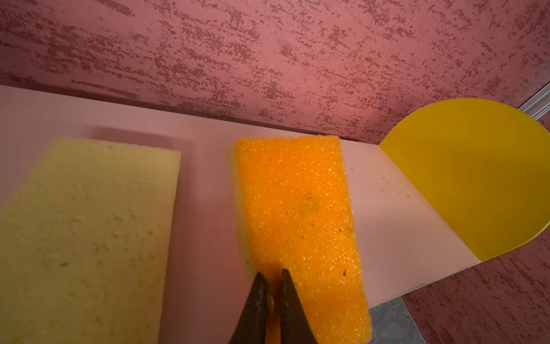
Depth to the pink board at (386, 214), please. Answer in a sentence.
The estimated depth of the pink board at (386, 214) from the camera is 22.5 cm.
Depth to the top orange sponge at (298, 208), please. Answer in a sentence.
The estimated depth of the top orange sponge at (298, 208) from the camera is 10.3 cm.
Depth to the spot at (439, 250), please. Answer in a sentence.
The estimated depth of the spot at (439, 250) from the camera is 21.7 cm.
